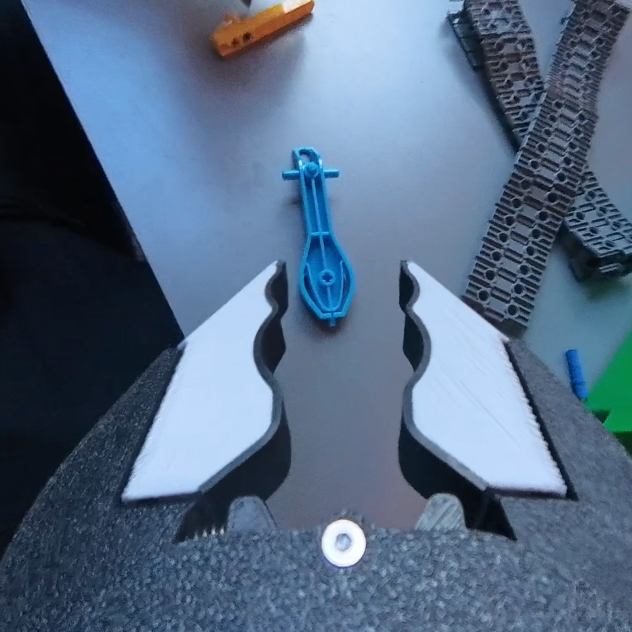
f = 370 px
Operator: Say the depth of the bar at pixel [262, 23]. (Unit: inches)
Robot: 8.3 in or so.
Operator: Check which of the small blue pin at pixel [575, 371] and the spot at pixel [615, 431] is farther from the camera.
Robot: The small blue pin at pixel [575, 371] is deeper.
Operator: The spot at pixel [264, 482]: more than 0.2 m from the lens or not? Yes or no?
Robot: no
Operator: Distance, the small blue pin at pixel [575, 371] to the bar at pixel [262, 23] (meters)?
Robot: Estimated: 0.255 m.
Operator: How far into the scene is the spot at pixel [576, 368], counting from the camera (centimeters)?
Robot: Roughly 17.7 cm.
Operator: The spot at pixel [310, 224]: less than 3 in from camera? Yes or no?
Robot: no
